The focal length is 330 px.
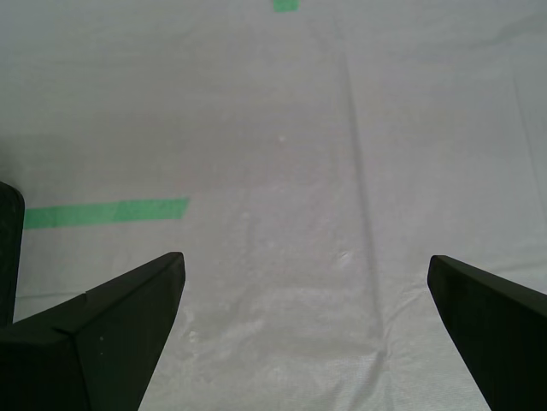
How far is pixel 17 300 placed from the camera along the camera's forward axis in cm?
27.8

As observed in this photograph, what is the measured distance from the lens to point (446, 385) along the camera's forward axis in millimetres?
278

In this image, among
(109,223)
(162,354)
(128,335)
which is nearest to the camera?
(128,335)

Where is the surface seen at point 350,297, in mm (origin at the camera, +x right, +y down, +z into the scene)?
(62, 79, 289)

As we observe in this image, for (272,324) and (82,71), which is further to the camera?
(82,71)

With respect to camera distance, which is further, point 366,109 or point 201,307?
point 366,109

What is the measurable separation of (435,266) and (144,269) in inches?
3.40

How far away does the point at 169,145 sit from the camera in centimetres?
31.0

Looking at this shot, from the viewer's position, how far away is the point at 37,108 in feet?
1.02

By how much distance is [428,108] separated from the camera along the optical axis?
32.7 centimetres

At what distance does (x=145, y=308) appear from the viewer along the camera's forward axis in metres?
0.08

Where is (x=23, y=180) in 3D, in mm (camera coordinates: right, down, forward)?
(-235, -25, 299)

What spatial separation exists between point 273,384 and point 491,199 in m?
0.26

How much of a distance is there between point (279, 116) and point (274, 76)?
0.04m

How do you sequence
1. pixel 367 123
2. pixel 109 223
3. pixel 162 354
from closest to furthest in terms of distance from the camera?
pixel 162 354
pixel 109 223
pixel 367 123

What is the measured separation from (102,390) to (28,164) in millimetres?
317

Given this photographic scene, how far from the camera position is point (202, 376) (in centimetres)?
27.1

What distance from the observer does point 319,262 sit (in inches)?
11.58

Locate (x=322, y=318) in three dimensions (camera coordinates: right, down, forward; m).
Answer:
(0.037, 0.095, 0.285)

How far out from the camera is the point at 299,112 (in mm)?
321

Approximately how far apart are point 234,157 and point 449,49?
0.825 feet

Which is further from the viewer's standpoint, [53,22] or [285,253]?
[53,22]

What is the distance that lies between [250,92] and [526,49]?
0.29m
